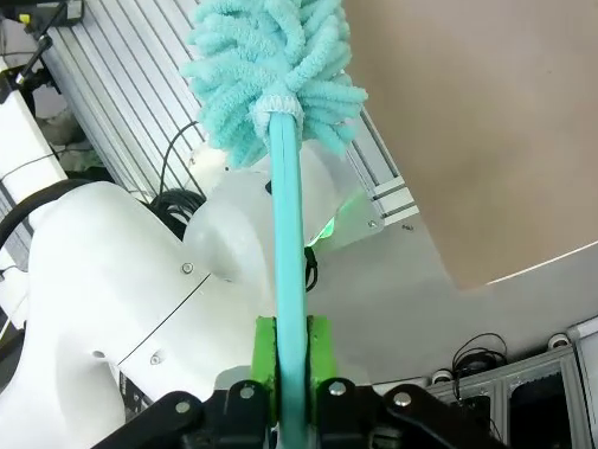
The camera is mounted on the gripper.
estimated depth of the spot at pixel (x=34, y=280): 11in
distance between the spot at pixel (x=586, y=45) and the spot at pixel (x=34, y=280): 20in
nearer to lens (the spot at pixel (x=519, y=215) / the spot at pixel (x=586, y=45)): The spot at pixel (x=586, y=45)
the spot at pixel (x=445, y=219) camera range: 17in
